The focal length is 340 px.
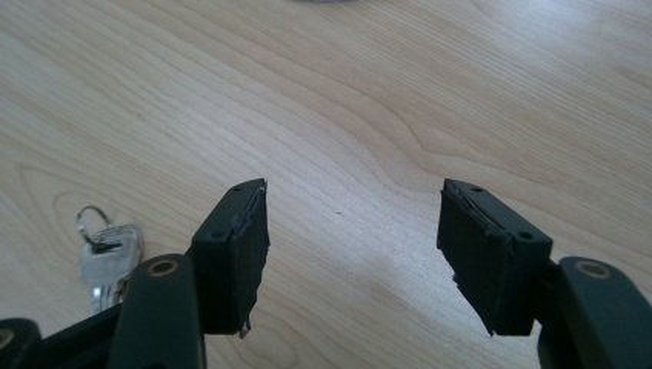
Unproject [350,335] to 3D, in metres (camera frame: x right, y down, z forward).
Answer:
(0.011, 0.066, 0.144)

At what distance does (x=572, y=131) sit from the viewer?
0.582 ft

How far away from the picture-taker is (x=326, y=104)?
0.185m

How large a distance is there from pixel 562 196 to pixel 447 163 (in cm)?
5.8

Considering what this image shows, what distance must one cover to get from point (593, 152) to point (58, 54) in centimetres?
30.8

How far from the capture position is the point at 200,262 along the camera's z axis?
69 millimetres

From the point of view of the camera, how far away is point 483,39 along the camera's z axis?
0.200 m

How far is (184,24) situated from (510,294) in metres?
0.223

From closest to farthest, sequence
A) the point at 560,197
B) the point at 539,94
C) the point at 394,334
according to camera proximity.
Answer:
the point at 394,334 < the point at 560,197 < the point at 539,94

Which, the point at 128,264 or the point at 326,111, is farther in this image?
the point at 326,111

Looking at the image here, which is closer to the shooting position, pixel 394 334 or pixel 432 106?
pixel 394 334

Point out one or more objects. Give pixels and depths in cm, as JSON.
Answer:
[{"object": "keys", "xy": [108, 254], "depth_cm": 14.8}]

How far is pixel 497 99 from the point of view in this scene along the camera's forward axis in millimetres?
185

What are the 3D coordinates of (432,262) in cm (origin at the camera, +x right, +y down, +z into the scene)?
(5.0, 3.6, 15.5)

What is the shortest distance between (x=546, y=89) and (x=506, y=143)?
45 millimetres

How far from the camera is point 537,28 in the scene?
20.2 cm

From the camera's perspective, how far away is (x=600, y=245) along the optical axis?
15.7cm

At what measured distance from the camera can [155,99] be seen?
0.188 m
